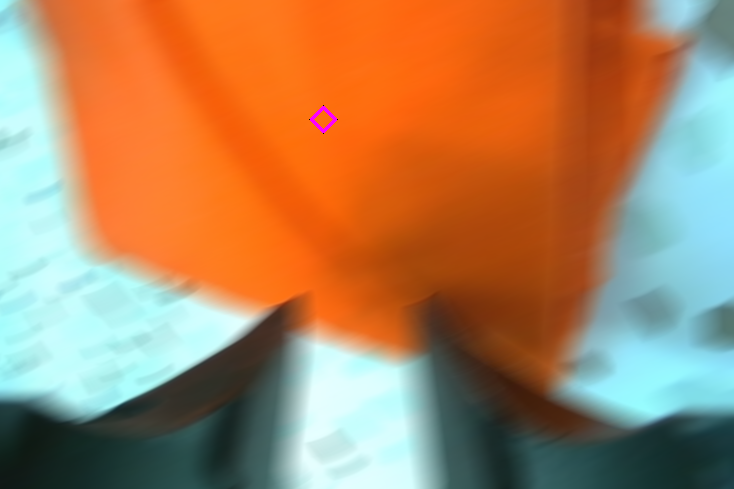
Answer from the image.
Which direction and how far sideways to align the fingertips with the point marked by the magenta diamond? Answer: left: 9 millimetres
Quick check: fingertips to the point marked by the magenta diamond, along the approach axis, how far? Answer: 41 millimetres
